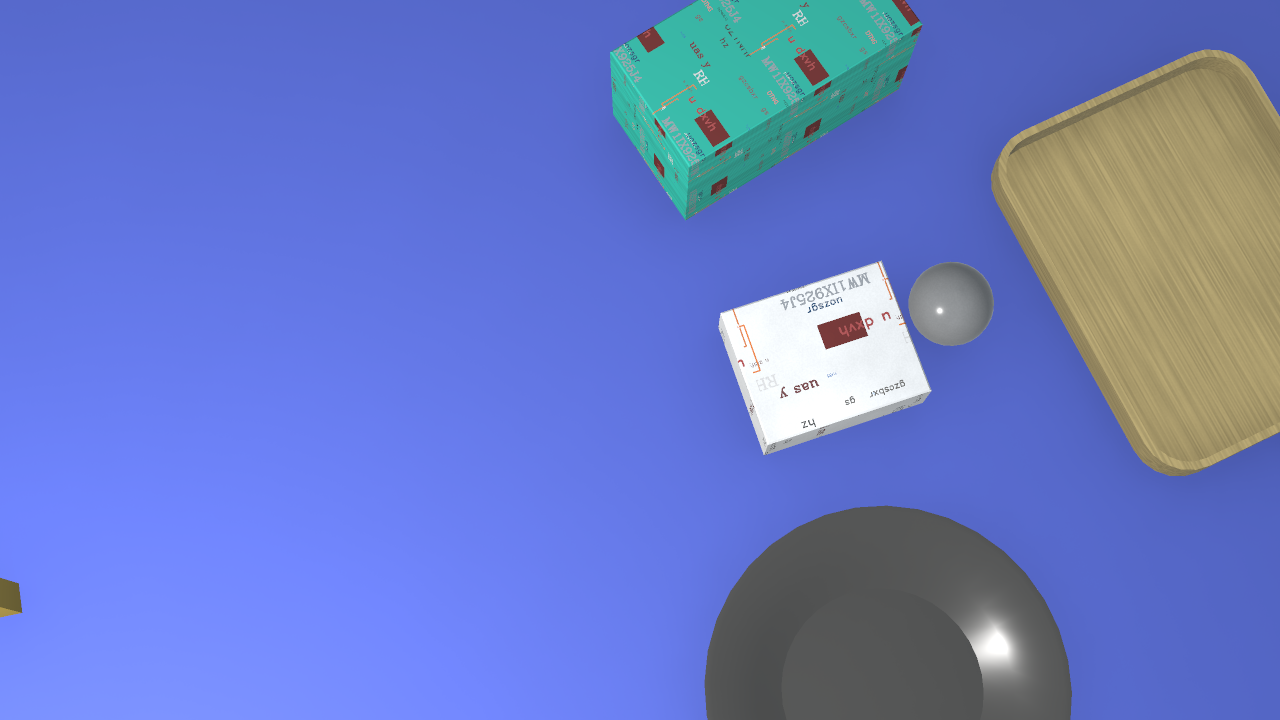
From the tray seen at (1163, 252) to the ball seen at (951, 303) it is 12.2 centimeters.
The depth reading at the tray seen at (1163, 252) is 83.6 centimeters.
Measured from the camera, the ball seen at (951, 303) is 79.3 centimeters away.
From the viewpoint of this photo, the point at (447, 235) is 84.3 centimeters away.
